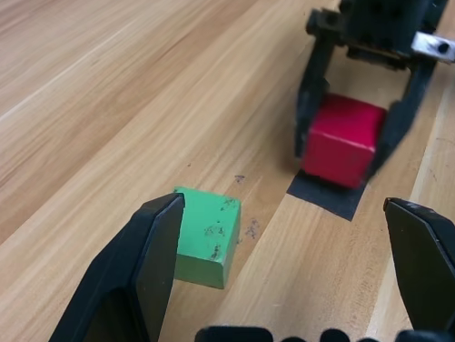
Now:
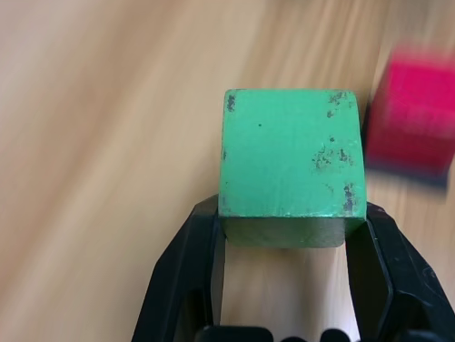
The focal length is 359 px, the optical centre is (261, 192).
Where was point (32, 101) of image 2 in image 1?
[75, 110]
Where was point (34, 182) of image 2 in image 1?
[62, 162]
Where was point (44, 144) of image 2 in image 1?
[76, 139]
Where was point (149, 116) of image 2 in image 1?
[153, 135]
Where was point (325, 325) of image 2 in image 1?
[236, 290]
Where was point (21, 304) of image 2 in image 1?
[33, 238]
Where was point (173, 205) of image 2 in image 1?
[154, 195]
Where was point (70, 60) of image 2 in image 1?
[109, 88]
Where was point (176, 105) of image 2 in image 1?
[174, 131]
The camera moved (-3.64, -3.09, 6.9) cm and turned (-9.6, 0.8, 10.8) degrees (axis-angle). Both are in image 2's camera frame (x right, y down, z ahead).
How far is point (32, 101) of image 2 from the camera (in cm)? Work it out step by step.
Same point in image 1: (75, 110)
Lens distortion: small
Without the rotation = (75, 110) rotated by (9.6, -0.8, -10.8) degrees = (41, 83)
Disparity in y = 83 - 101 = -18 px
Pixels from centre = 83 - 192 = -109 px
Depth = (focal length × move down - pixels from centre × move ahead) / disparity = (359 × (-3.09) - (-109) × 6.9) / (-18) = (-1109.31 - (-752.1)) / (-18) = -357.21 / (-18) = 19.8 cm
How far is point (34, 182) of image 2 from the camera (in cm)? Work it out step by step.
Same point in image 1: (62, 162)
Lens distortion: small
Without the rotation = (62, 162) rotated by (9.6, -0.8, -10.8) degrees = (44, 140)
Disparity in y = 140 - 182 = -42 px
Pixels from centre = 140 - 192 = -52 px
Depth = (focal length × move down - pixels from centre × move ahead) / disparity = (359 × (-3.09) - (-52) × 6.9) / (-42) = (-1109.31 - (-358.8)) / (-42) = -750.51 / (-42) = 17.9 cm
